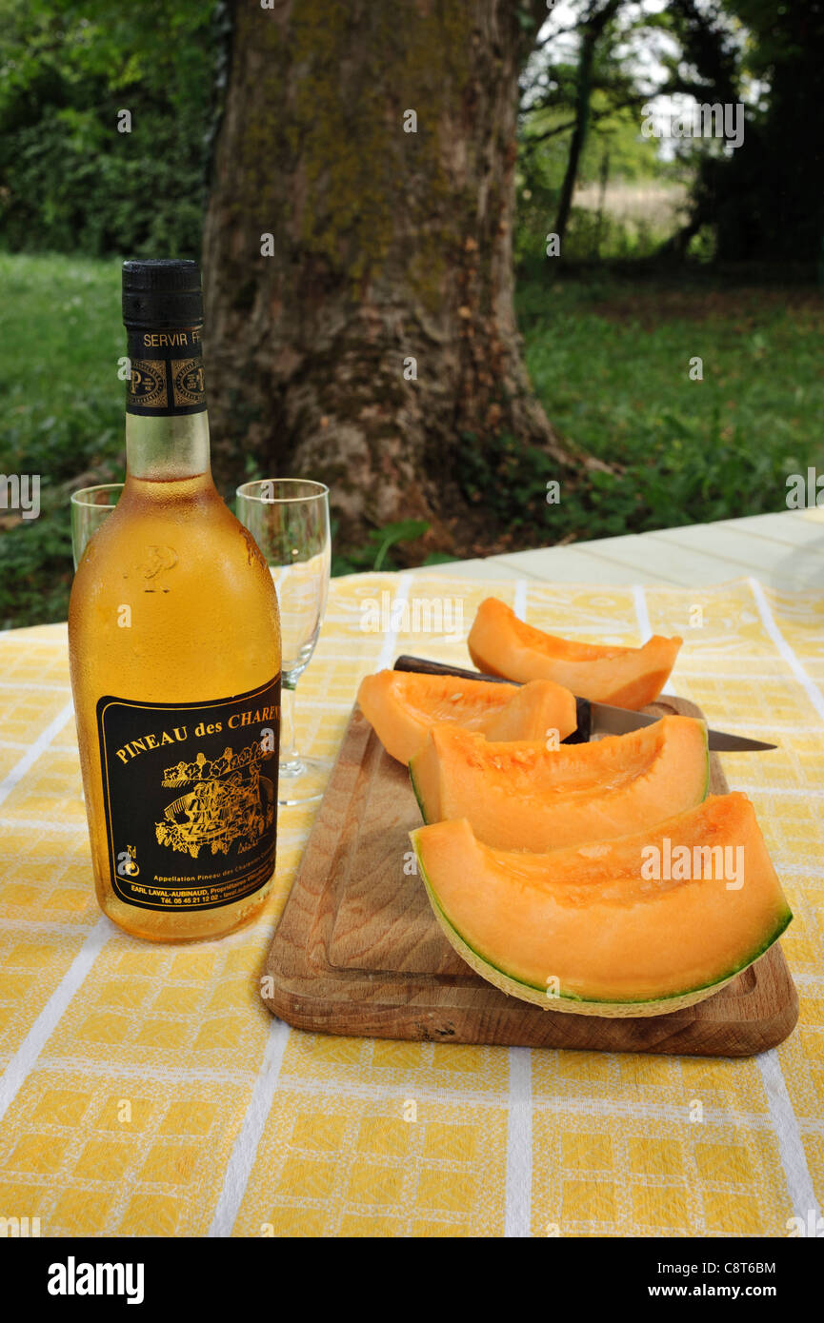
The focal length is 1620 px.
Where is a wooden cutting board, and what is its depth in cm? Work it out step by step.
Location: (414, 970)
Endpoints: (291, 891), (784, 1037)
Size in pixels = √((784 − 291)² + (1037 − 891)²) = 514 px
True size ≈ 20.3 cm
Depth = focal length × true size / size in pixels = 1620 × 20.3 / 514 = 64.0 cm
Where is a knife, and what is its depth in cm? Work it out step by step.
Location: (587, 711)
Endpoints: (396, 663), (775, 748)
Size in pixels = √((775 − 396)² + (748 − 663)²) = 388 px
True size ≈ 19.8 cm
Depth = focal length × true size / size in pixels = 1620 × 19.8 / 388 = 82.7 cm
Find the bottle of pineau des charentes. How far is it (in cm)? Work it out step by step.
Location: (175, 652)
Endpoints: (159, 261), (186, 938)
Size in pixels = √((186 − 159)² + (938 − 261)²) = 678 px
True size ≈ 27.1 cm
Depth = focal length × true size / size in pixels = 1620 × 27.1 / 678 = 64.8 cm
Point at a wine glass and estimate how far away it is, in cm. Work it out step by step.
Location: (298, 600)
Endpoints: (288, 478), (304, 800)
Size in pixels = √((304 − 288)² + (800 − 478)²) = 322 px
True size ≈ 15.4 cm
Depth = focal length × true size / size in pixels = 1620 × 15.4 / 322 = 77.5 cm
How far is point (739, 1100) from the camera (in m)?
0.593
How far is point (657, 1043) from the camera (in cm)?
61.3
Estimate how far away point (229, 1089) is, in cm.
59.6
